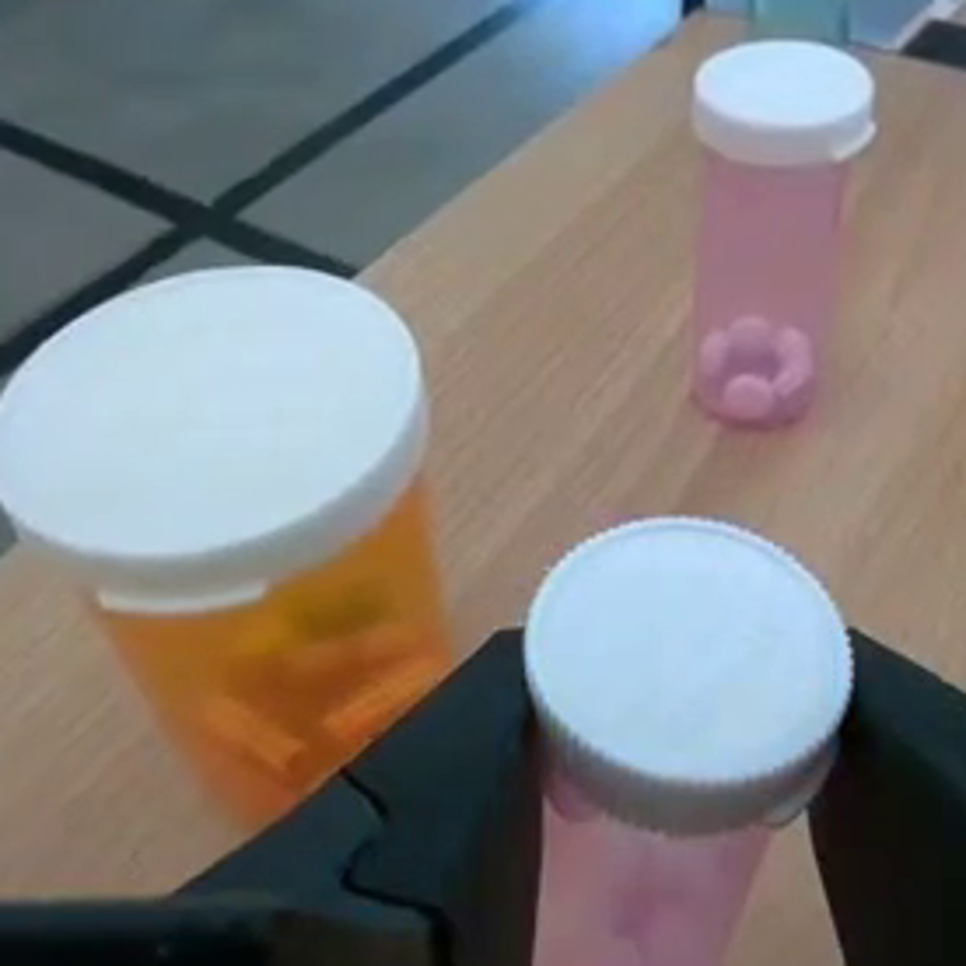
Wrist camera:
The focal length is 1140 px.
If the two were slid sideways, each keeping its distance from the camera, until they overlapped in the picture, which of the pink bottle at pixel (785, 92) or the white cap at pixel (684, 628) would be on top?
A) the pink bottle B) the white cap
B
If the camera pans steadily, which direction, left or right, makes the white cap at pixel (684, 628) drop out of view soonest?
A) right B) left
B
Using the usual image convention with the origin at the top-left corner, which has a greater row index: the white cap at pixel (684, 628) or the pink bottle at pixel (785, 92)?
A) the pink bottle B) the white cap
B
